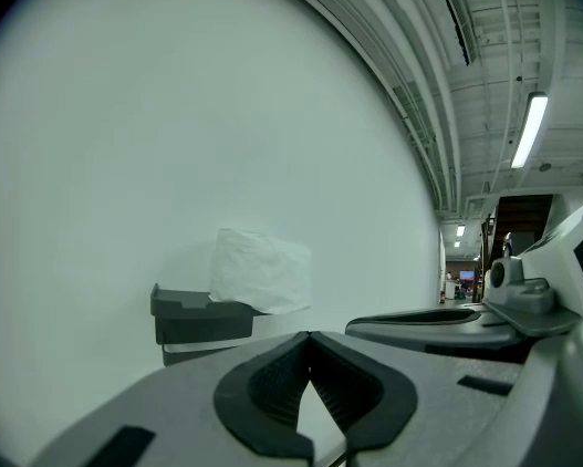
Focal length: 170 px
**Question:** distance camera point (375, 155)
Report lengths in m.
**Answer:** 0.762

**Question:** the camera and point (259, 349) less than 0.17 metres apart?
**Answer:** Yes.

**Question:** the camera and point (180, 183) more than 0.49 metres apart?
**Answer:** No.

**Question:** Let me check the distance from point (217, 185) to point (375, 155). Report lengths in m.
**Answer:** 0.797

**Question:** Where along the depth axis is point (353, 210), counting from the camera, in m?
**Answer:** 0.561

